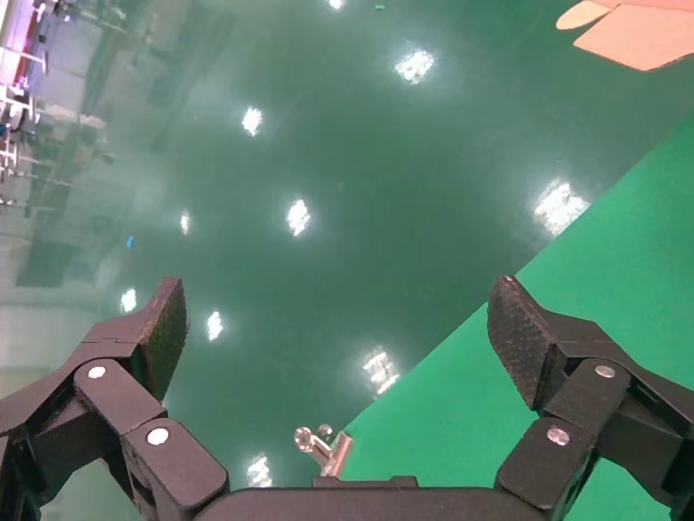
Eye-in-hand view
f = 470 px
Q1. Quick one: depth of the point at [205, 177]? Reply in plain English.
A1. The distance between the lens and the point at [205, 177] is 100.9 cm.

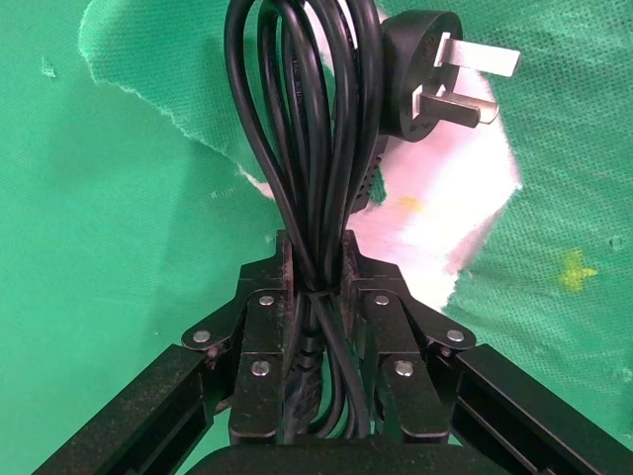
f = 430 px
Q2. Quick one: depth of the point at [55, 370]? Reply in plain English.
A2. The distance between the lens and the point at [55, 370] is 23.4 cm.

